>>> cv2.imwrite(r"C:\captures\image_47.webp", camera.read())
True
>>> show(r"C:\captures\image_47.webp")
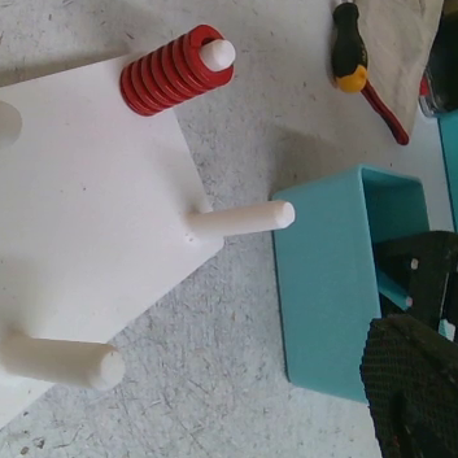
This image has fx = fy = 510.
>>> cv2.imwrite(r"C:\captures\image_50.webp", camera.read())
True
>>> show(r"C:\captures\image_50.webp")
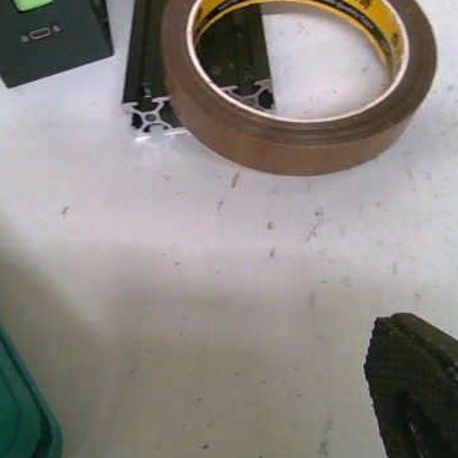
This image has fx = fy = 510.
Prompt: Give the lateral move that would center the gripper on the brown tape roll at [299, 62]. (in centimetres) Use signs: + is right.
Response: +5.3

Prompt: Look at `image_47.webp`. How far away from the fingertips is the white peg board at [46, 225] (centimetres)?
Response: 12.8

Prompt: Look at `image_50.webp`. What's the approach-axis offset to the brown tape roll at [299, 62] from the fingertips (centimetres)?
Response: 14.4

